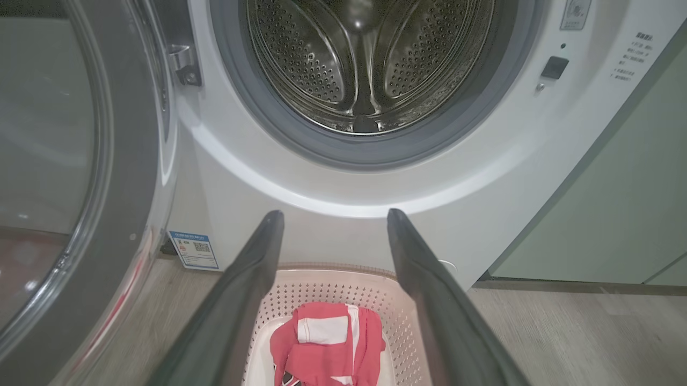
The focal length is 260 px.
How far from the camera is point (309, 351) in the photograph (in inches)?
16.02

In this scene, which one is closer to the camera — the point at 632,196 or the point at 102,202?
the point at 102,202

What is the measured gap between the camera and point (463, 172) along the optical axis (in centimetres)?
38.8

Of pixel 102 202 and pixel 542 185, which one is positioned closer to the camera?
pixel 102 202

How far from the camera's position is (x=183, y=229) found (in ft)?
1.54

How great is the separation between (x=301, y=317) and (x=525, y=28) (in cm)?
46.8

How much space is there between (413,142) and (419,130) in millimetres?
21

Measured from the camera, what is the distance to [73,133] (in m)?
0.36

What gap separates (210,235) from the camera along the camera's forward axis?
47.5 centimetres

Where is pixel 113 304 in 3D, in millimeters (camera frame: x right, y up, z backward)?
(-162, -71, -176)

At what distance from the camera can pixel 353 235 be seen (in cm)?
46.2

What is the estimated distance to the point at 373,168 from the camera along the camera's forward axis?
0.39 meters

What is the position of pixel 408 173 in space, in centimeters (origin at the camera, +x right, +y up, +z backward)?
(9.7, 4.6, -39.6)

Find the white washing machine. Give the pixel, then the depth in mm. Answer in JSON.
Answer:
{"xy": [333, 224], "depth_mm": 444}

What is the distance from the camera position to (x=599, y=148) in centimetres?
35.8

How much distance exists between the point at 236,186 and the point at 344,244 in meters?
0.21

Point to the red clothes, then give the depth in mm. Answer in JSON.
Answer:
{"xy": [327, 343], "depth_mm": 411}

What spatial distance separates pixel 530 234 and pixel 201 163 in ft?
1.86

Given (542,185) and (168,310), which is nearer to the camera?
(542,185)

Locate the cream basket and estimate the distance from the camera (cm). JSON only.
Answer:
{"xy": [397, 322], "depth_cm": 47.7}
